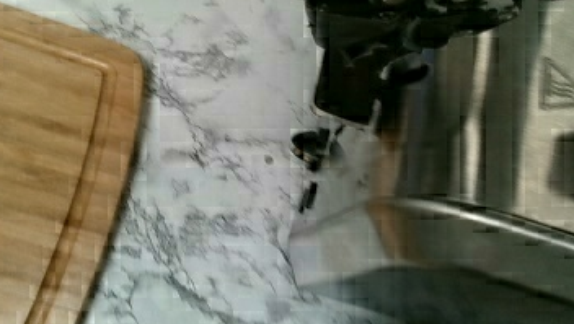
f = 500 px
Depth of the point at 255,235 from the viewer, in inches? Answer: 13.4 in from the camera.
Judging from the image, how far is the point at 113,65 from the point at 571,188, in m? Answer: Close to 0.273 m.
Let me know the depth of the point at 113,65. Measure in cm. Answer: Approximately 33.1 cm.
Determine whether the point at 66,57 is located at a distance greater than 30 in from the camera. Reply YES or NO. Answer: NO
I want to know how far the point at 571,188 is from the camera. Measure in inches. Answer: Somewhere near 7.0 in.
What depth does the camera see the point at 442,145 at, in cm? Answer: 19.0 cm, roughly.
